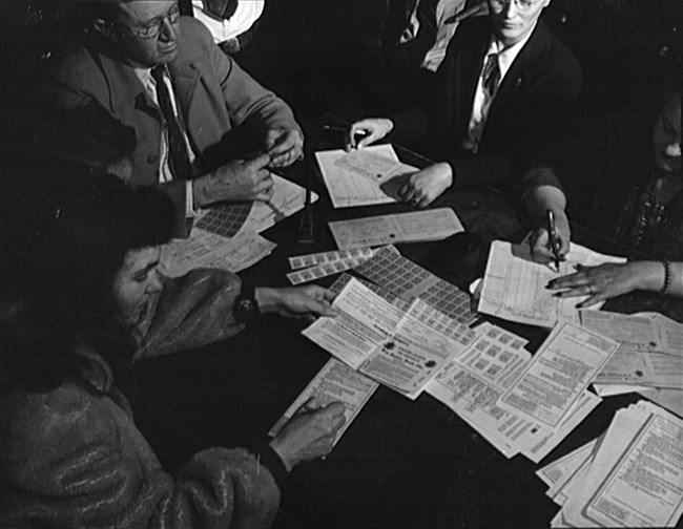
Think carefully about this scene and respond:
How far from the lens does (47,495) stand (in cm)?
136

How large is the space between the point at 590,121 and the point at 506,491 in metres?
0.82

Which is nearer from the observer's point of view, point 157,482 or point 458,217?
point 157,482

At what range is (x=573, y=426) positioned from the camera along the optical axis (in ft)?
4.61

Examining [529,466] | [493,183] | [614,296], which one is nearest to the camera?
[529,466]

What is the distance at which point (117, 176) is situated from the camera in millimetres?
1537

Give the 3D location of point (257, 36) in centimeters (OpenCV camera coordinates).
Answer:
(-19, -53, 169)

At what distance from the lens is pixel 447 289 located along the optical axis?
5.55 feet

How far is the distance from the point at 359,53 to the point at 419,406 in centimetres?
84

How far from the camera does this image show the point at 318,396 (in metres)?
1.51

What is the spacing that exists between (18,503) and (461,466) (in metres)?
0.85

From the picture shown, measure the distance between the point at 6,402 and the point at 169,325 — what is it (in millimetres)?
358

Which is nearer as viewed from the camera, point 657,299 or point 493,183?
point 657,299

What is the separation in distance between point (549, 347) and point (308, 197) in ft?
2.29

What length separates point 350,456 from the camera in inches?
56.1

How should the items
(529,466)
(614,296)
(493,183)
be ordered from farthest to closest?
(493,183), (614,296), (529,466)

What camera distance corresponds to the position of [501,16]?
5.66ft

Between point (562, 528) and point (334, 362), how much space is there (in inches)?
21.7

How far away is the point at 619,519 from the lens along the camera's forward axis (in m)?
1.30

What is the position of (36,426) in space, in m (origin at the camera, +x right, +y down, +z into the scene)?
(-0.57, 0.30, 1.36)

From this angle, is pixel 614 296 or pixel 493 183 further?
pixel 493 183

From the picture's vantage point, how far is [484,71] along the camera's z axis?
1.88 meters

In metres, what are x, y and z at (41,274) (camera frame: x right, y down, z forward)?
(-0.59, 0.02, 1.44)
